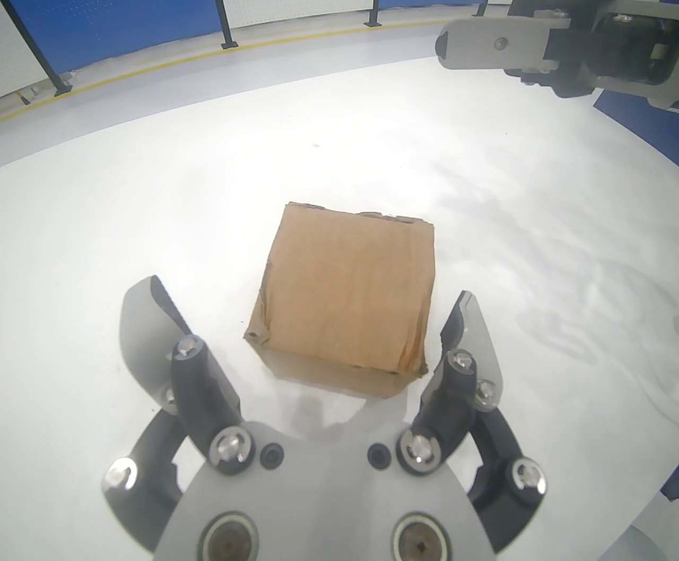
Is the carton at (x=350, y=297) farther from the camera than the table at (x=159, y=187), or is it the other way around? Answer: The table is further.
Give an estimate of the distance between the carton at (x=350, y=297) and the table at (x=159, y=187). Roughly is fine. Answer: About 11 in apart.
does the point at (x=231, y=338) sit further than 6 in away from the lens
Return a boolean. Answer: True
Along the viewing direction, how far away is the point at (x=284, y=97)? Roughly is fine. Answer: It's about 15 in away.
Give the depth of the point at (x=74, y=520) relative to the camera. Roughly is fine. Answer: The depth is 5 in.
